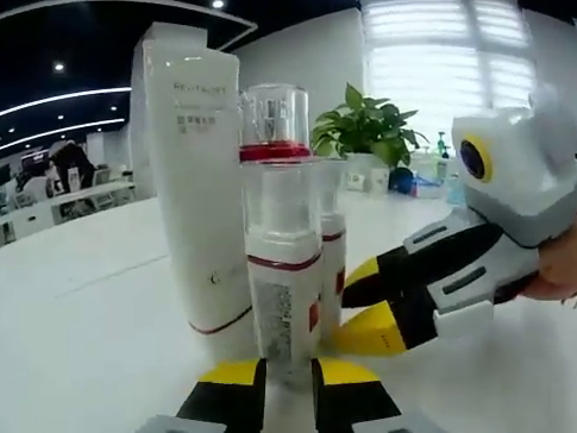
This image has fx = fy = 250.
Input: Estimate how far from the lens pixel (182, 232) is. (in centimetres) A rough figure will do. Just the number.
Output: 11
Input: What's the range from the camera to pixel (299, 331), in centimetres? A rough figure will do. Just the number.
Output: 11
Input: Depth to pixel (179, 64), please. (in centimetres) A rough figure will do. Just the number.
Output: 10
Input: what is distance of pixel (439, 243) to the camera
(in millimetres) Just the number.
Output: 137
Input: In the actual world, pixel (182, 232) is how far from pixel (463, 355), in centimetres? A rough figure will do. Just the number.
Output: 20
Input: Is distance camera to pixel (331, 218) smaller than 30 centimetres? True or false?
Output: true
